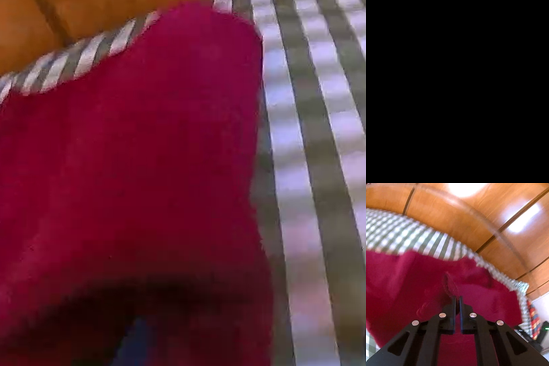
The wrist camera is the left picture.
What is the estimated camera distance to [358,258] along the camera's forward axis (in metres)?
0.133

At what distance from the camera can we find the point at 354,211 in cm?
14.6

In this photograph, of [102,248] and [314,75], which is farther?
[314,75]

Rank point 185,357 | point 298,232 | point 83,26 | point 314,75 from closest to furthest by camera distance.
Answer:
point 185,357 → point 298,232 → point 314,75 → point 83,26

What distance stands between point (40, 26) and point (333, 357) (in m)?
0.394

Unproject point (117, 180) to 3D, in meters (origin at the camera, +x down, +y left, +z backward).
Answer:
(-0.001, 0.021, -0.130)

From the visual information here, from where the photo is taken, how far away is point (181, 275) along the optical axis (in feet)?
0.357

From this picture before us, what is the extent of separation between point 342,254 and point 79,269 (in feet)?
0.290

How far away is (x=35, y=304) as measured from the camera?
0.398 ft

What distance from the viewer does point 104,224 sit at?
120 mm

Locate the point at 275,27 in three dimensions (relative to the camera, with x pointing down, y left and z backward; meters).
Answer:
(-0.099, -0.055, -0.246)

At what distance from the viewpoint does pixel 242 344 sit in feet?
0.372

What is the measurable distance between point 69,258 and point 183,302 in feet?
0.118

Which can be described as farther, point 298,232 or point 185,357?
point 298,232

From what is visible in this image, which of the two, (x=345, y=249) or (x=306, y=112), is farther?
(x=306, y=112)

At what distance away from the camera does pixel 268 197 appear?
0.167 m

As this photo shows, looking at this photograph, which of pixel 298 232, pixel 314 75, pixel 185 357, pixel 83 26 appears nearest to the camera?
pixel 185 357

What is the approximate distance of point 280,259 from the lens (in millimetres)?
146

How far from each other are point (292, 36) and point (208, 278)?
0.581 feet

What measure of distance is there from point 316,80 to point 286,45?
0.137ft

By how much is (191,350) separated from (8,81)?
1.125 ft

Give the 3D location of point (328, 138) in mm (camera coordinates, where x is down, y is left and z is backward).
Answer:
(-20, -63, -174)

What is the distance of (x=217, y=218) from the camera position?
0.395 feet
